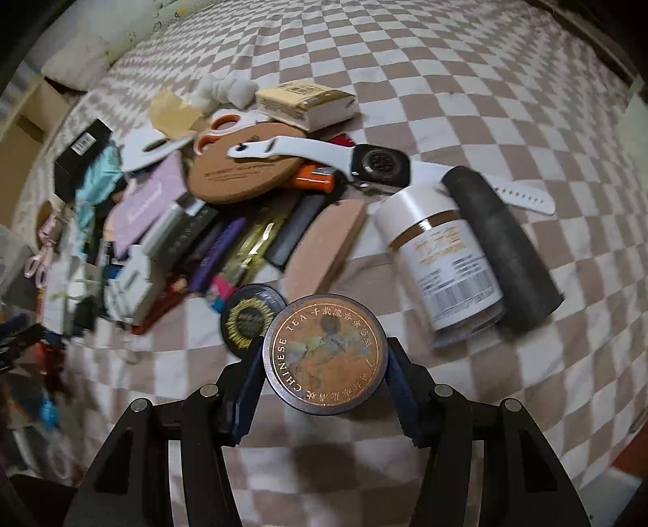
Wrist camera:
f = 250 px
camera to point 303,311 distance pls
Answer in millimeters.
Point 303,311 appears at a camera distance of 107 millimeters.

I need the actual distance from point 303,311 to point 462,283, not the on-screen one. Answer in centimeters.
The straight-line distance between point 303,311 and point 462,283 is 7.2 centimeters.

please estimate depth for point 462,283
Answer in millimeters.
Along the camera's viewing axis, point 462,283 is 101 millimeters out.

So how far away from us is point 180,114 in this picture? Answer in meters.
Along the camera's viewing axis, point 180,114 is 0.170 meters out.

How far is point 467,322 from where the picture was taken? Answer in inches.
The z-distance from the camera to point 467,322 is 3.9 inches.

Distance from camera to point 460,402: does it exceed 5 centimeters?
Yep.

